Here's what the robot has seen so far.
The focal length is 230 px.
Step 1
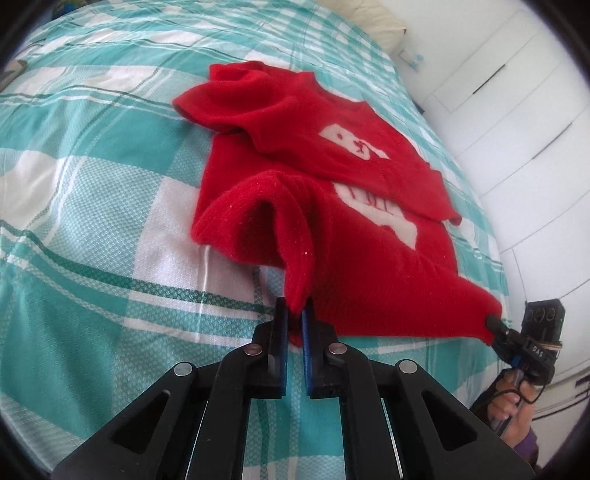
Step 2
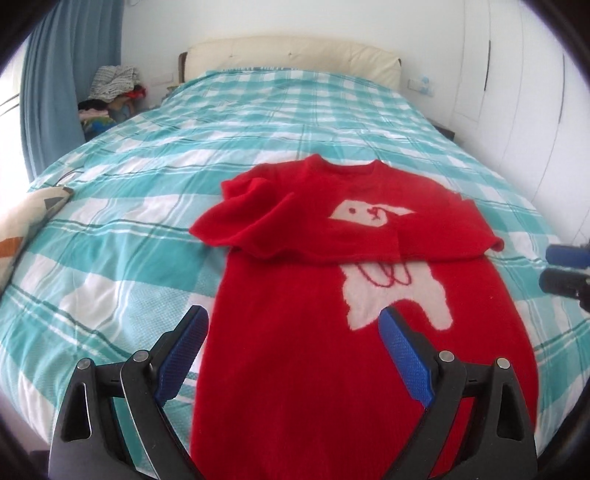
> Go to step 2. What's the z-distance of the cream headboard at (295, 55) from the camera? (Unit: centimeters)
117.3cm
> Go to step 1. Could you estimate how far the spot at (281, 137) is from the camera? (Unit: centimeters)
19.2cm
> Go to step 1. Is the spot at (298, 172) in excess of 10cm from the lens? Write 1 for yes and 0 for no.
1
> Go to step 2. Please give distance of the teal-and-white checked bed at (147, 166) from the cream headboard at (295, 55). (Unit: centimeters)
140.9cm
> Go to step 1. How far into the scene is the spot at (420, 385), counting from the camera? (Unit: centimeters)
5.5cm
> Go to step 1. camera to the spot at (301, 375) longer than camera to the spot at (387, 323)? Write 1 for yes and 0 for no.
0
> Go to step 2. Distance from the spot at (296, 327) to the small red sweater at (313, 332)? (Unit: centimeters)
1.4cm
